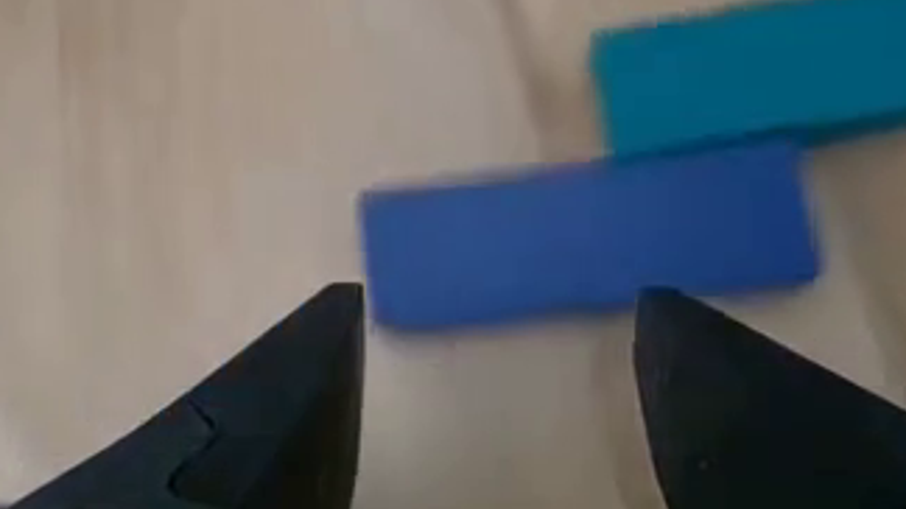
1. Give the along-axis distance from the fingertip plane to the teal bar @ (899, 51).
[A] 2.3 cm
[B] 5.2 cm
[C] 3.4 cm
B
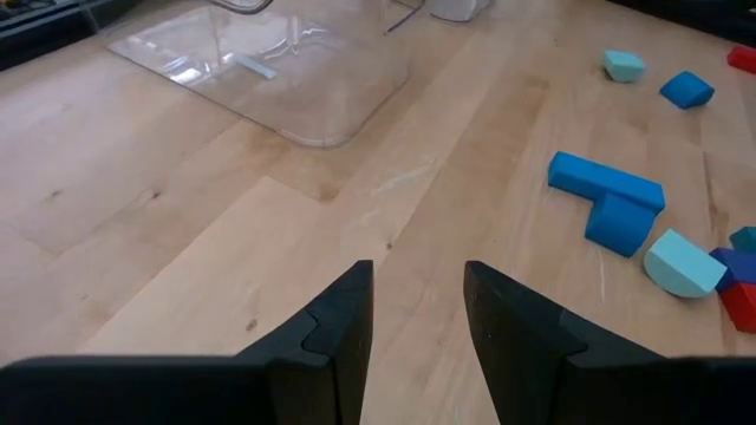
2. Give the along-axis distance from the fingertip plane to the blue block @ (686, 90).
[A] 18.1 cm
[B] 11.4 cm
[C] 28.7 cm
C
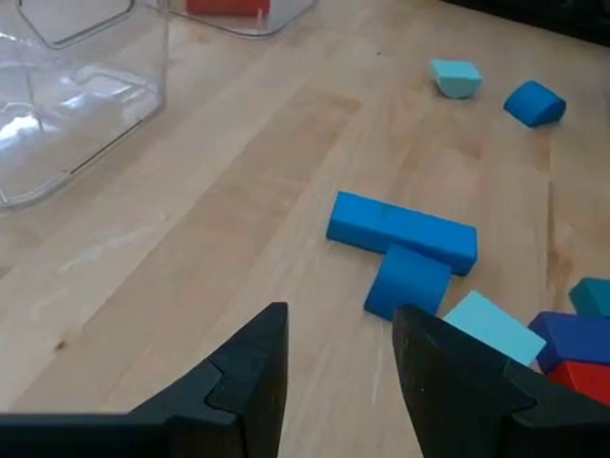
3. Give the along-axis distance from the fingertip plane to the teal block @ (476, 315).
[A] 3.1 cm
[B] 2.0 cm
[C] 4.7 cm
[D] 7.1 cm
D
